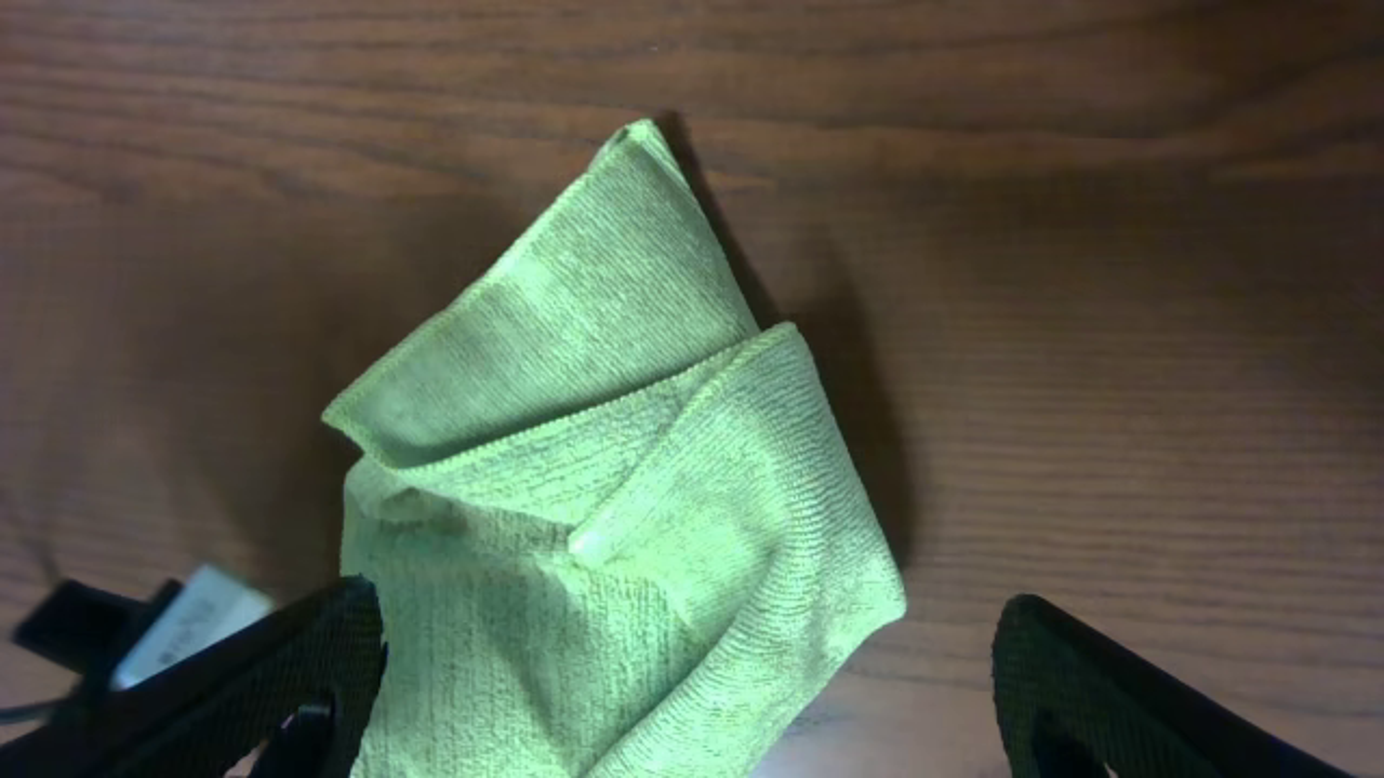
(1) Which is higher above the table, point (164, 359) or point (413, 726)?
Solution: point (413, 726)
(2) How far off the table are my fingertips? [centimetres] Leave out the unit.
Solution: 15.0
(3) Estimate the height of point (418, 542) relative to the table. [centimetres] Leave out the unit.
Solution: 2.4
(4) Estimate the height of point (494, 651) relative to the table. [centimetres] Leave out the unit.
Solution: 2.4
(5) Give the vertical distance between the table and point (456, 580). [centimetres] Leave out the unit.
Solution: 2.4
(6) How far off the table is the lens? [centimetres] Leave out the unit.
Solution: 24.5
